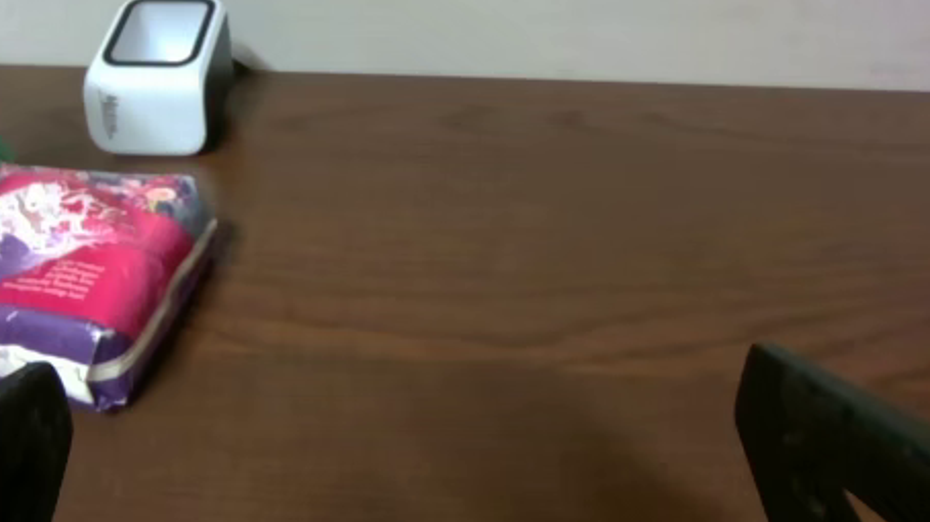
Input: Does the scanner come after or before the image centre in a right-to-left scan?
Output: After
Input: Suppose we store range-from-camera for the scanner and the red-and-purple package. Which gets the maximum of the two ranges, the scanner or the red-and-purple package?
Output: The scanner
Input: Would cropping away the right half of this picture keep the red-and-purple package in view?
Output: Yes
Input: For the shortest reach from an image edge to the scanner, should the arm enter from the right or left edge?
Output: Left
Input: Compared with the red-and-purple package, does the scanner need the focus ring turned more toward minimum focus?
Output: No
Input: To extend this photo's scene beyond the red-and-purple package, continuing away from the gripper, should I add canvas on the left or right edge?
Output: Left
